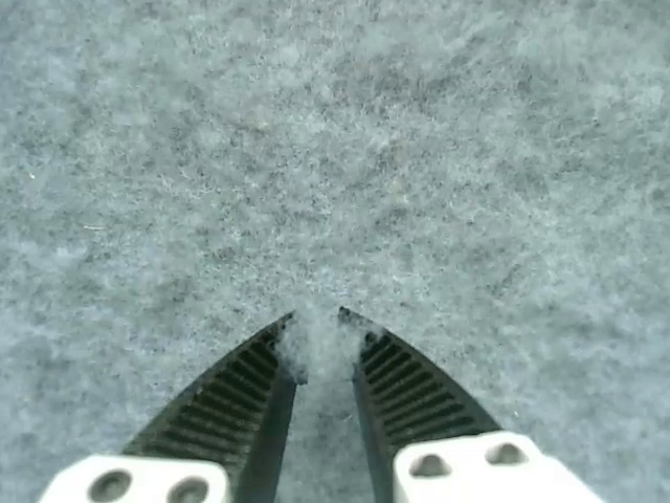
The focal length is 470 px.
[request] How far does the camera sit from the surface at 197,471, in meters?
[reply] That's 0.072 m.
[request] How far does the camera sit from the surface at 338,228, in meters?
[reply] That's 0.138 m.
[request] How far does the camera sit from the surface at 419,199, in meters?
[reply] That's 0.138 m.
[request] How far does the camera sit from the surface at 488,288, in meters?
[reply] That's 0.134 m.
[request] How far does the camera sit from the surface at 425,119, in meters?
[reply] That's 0.140 m.
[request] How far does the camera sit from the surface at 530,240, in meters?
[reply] That's 0.135 m.
